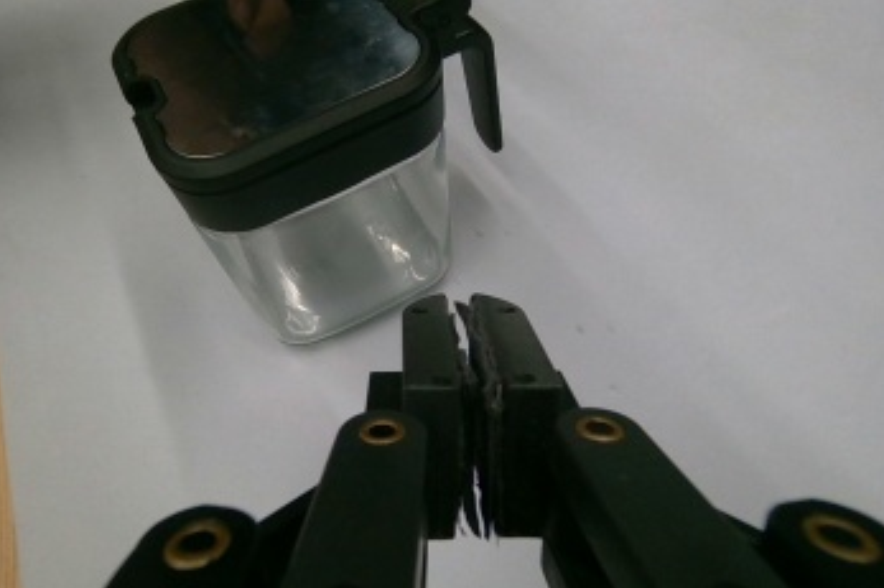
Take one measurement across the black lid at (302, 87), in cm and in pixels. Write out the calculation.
Real size ≈ 9.3 cm
Opposite edges: (143, 139), (480, 29)
Size in the image = √((480 − 143)² + (139 − 29)²) = 354 px
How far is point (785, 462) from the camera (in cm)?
15.8
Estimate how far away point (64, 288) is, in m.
0.217
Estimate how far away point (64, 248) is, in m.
0.229
